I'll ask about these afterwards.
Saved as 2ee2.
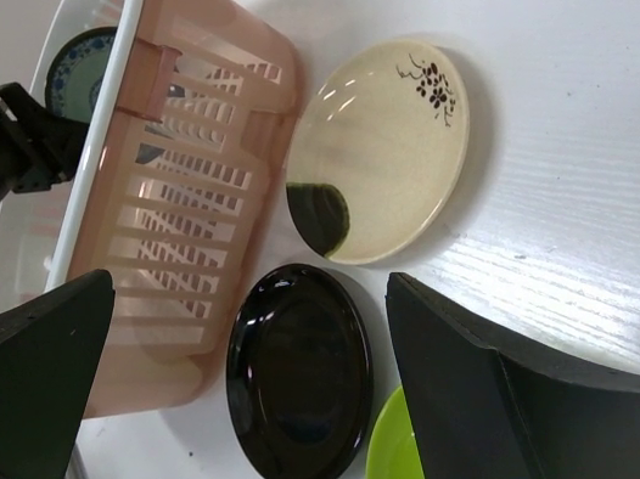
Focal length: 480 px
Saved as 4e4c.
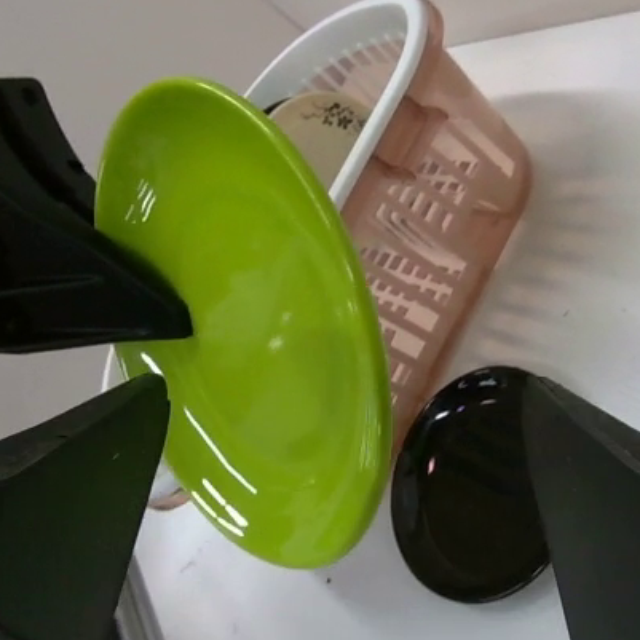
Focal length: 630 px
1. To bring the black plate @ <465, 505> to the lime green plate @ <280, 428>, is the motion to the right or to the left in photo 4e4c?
left
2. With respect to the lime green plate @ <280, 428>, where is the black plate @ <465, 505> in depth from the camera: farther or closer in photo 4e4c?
farther
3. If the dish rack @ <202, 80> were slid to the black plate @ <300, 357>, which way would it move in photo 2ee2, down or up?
down
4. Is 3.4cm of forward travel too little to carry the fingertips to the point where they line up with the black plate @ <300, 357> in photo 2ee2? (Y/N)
Y
